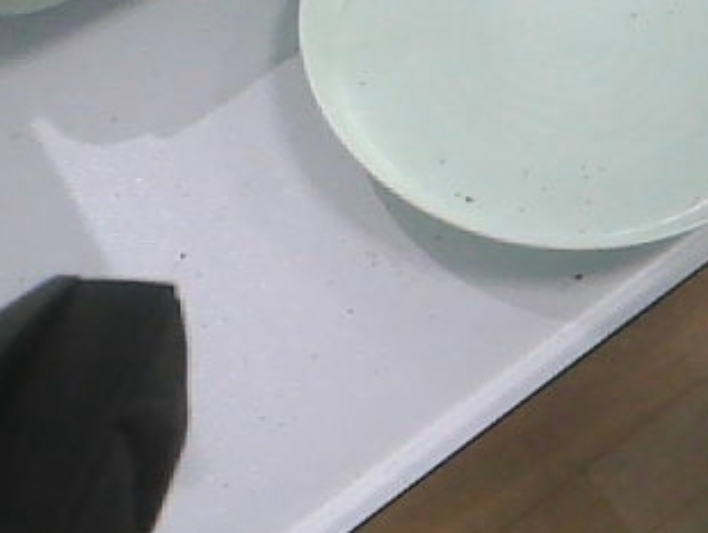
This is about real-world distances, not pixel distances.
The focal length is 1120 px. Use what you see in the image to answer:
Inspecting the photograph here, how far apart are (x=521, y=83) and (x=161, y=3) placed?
0.454ft

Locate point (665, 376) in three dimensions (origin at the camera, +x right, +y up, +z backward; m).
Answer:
(0.315, -0.111, -1.136)

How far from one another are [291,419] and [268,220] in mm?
66

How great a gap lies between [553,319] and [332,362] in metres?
0.07

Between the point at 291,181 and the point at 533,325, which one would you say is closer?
the point at 533,325

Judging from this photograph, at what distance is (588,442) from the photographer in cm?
111.7

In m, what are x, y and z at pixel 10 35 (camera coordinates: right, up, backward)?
(-0.124, 0.084, -0.415)

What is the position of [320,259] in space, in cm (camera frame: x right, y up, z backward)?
(-1.0, 0.2, -36.4)

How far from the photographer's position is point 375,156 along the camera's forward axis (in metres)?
0.37

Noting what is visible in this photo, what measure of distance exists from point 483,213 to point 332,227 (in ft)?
0.16

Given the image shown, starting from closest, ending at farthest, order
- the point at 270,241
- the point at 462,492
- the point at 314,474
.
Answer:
the point at 314,474 → the point at 270,241 → the point at 462,492

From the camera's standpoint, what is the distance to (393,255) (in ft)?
1.19

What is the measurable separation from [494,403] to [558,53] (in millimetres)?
124

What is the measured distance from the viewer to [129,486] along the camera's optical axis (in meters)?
0.10

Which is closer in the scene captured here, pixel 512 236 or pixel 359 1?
pixel 512 236

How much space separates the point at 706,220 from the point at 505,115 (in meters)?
0.08

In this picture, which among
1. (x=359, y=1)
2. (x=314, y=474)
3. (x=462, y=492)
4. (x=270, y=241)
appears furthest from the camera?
(x=462, y=492)

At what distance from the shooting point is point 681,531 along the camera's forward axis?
1.08m

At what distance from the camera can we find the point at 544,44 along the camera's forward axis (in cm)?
38.2

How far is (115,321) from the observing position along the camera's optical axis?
0.354 ft

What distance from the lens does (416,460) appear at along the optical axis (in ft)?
1.11

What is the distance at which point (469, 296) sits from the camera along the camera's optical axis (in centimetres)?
35.2

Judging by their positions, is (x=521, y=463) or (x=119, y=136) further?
(x=521, y=463)
